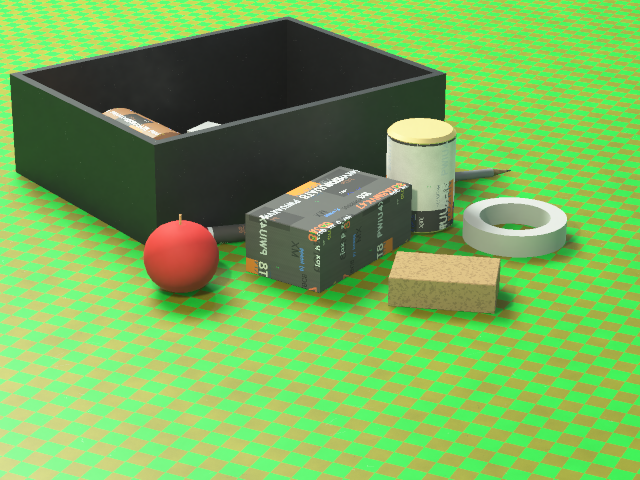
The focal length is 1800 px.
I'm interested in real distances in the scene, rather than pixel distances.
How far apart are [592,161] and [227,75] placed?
463 mm

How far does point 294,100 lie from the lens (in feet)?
7.564

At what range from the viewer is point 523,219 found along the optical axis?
196.7 cm

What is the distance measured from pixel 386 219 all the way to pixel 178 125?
442 millimetres

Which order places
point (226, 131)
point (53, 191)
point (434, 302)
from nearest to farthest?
point (434, 302) → point (226, 131) → point (53, 191)

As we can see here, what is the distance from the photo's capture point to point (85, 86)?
2.120m

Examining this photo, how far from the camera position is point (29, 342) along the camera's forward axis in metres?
1.694

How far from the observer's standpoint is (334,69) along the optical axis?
222.3 centimetres

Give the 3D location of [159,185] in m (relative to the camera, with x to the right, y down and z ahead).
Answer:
(-0.166, -0.056, 1.865)

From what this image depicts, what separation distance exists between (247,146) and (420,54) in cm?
68.4

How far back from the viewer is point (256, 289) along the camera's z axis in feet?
5.930

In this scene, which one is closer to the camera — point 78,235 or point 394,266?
point 394,266

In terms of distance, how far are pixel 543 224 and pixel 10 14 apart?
3.611 ft

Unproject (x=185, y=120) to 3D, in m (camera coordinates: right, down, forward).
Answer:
(-0.166, -0.147, 2.227)

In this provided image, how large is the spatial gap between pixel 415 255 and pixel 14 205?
48.4cm

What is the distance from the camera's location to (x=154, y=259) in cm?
176.7

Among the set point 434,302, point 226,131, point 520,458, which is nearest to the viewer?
point 520,458

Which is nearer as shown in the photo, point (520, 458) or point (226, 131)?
point (520, 458)

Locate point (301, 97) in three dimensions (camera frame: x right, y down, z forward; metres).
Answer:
(-0.023, -0.181, 2.292)

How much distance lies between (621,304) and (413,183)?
0.269 metres

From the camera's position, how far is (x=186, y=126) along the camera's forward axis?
2231 millimetres

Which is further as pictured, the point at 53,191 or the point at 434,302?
the point at 53,191

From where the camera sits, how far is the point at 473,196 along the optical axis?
2.045m
